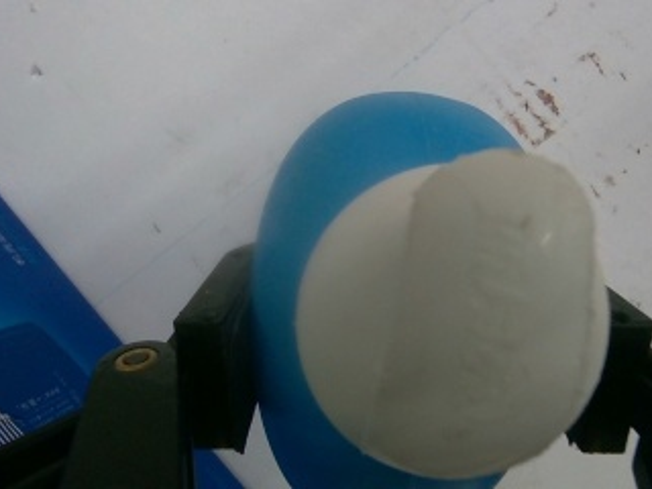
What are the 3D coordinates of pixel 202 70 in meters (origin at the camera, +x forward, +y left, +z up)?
(0.232, 0.064, 0.090)

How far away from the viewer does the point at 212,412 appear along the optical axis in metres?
0.073

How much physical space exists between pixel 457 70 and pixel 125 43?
0.569ft

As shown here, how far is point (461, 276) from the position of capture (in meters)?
0.036

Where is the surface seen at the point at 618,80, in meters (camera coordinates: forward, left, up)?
(0.230, -0.158, 0.089)

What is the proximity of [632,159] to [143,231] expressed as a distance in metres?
0.263

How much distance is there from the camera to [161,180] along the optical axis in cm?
23.3

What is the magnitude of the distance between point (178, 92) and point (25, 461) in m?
0.203

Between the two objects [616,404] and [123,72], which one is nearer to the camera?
[616,404]

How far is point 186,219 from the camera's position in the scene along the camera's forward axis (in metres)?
0.233

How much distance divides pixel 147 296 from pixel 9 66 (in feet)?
0.452

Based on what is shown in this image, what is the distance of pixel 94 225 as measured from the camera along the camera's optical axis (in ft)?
0.768

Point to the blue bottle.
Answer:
(355, 253)

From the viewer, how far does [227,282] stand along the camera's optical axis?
0.279 ft

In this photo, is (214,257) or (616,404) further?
(214,257)

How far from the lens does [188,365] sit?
72mm

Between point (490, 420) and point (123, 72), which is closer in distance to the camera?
point (490, 420)

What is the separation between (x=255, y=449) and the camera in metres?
0.232
